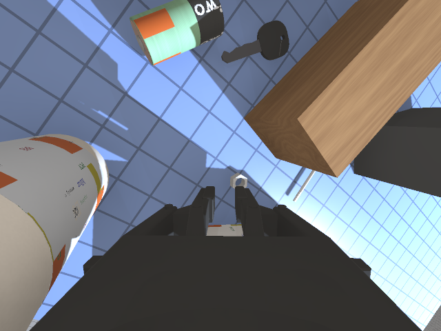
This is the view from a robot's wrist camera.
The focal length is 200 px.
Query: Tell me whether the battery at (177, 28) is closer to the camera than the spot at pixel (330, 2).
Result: Yes
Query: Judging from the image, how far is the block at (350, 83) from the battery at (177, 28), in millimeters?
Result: 101 mm or so.
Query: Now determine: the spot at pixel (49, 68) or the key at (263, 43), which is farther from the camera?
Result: The key at (263, 43) is the more distant one.
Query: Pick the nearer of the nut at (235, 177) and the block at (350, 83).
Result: The block, it seems.
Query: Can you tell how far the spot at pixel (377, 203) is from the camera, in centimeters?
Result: It's roughly 24.6 cm from the lens.
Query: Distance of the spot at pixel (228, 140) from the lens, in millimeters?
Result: Estimated at 166 mm.
